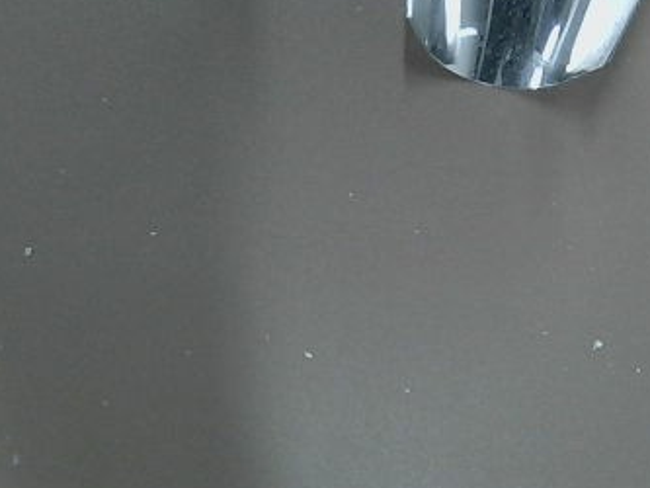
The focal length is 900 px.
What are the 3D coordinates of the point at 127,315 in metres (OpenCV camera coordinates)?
(-0.068, 0.025, 0.321)

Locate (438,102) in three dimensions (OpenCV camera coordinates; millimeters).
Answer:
(39, -49, 311)

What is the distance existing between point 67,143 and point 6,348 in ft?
0.24

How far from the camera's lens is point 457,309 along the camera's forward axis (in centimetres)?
31.6

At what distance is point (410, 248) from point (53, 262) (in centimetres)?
12.4

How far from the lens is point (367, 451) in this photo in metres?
0.32

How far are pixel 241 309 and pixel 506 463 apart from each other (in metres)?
0.11

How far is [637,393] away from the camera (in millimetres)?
316

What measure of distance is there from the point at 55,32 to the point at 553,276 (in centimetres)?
19.1

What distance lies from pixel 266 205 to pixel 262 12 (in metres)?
0.07

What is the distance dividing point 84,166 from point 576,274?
0.17 meters

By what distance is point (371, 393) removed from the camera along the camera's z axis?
320 millimetres

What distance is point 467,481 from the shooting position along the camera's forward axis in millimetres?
321

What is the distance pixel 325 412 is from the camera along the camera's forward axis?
0.32 meters

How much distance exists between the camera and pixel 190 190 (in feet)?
1.04

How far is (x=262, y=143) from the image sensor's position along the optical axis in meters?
0.31

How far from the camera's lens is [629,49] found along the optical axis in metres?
0.31

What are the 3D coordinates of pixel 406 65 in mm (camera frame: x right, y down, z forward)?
(28, -62, 310)
